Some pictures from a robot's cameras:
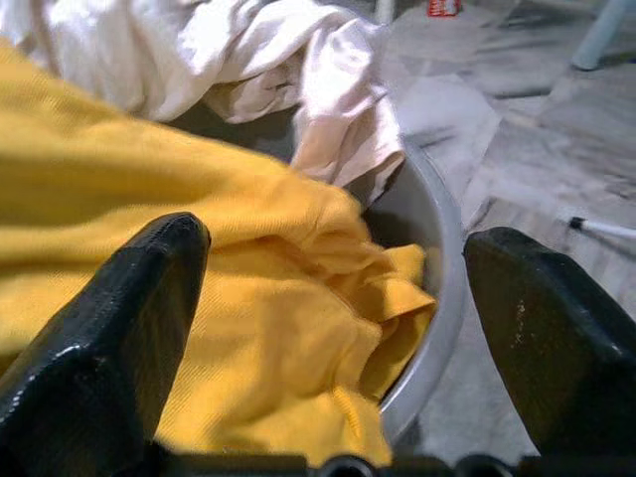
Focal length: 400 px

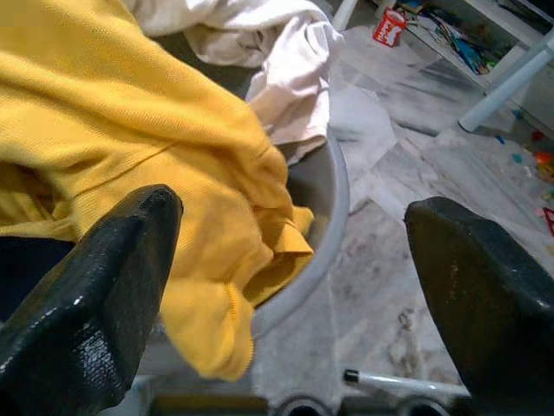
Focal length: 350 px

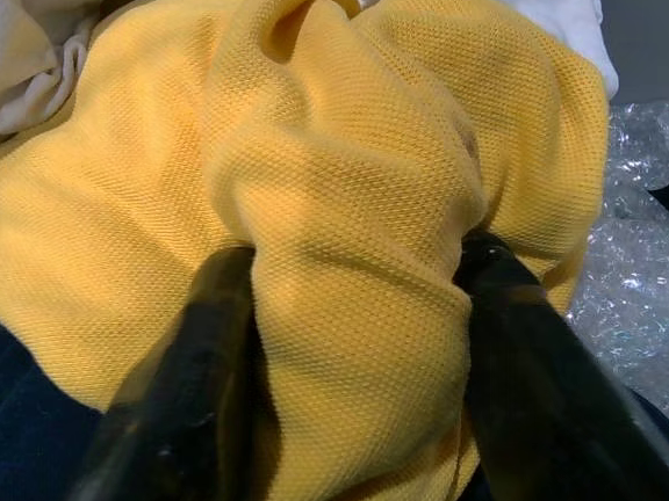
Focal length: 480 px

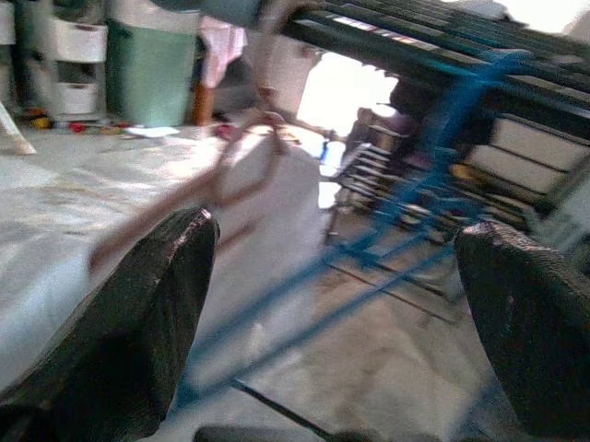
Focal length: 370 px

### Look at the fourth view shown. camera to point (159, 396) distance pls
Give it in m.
About 0.070 metres.

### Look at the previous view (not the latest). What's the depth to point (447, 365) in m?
About 0.069 metres.

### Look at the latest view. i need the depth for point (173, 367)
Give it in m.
Somewhere near 0.076 metres.

